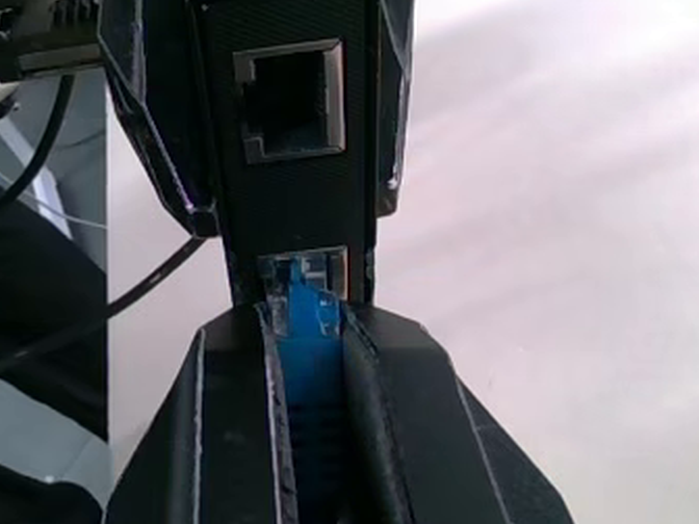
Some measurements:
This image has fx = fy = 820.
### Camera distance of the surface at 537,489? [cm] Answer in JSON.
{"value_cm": 6.8}

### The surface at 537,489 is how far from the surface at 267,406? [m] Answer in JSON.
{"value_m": 0.023}

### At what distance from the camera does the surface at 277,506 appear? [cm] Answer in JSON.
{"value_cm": 6.1}

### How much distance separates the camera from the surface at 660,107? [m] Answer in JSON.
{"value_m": 0.355}

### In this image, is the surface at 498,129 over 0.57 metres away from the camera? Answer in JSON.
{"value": false}

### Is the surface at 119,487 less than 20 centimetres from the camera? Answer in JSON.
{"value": true}

